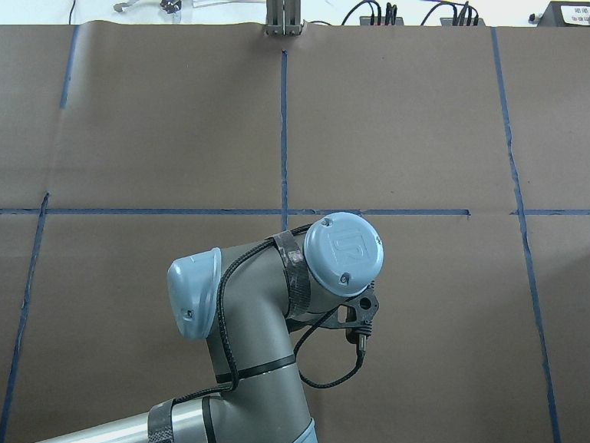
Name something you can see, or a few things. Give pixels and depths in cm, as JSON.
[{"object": "aluminium frame post", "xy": [282, 17], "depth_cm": 99.1}]
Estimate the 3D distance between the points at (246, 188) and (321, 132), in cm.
17.2
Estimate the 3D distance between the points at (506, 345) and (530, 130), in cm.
40.6
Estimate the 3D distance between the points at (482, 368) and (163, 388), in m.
0.477
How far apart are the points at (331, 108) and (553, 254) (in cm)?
45.8
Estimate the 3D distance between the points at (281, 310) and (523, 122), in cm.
71.2
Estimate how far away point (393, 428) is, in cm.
78.1
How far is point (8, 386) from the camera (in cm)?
79.1
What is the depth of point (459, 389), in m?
0.795
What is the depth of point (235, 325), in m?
0.463
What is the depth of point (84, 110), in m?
0.967
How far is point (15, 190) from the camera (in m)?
0.905
